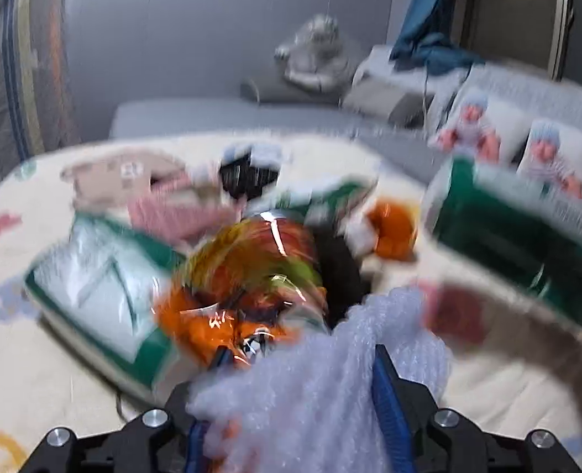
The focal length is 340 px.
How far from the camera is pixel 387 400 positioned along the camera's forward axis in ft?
0.28

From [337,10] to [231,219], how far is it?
237.1 cm

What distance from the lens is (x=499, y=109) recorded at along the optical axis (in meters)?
1.22

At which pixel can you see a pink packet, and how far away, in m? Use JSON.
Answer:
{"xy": [172, 214], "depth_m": 0.301}

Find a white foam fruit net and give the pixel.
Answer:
[320,460]

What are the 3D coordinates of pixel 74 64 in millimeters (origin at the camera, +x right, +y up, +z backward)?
(-1232, 1008, -1462)

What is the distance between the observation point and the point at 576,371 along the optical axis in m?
0.19

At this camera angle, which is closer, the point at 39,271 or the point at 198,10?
the point at 39,271

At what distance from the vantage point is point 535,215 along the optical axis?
171 millimetres

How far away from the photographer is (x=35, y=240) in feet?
0.99

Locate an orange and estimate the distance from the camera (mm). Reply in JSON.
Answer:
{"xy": [392, 234], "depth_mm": 319}

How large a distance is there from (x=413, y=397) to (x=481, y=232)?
0.464 feet

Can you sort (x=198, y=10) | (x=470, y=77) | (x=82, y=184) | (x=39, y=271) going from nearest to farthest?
(x=39, y=271) → (x=82, y=184) → (x=470, y=77) → (x=198, y=10)

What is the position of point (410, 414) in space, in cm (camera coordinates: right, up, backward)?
(3.1, -4.5, -7.5)

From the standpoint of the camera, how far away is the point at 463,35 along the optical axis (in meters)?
1.84

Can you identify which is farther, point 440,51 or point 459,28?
point 459,28

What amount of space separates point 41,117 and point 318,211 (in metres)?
1.51

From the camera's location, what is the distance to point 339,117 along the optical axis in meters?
1.69

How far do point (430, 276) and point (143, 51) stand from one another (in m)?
2.01

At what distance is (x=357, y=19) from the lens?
2118 mm
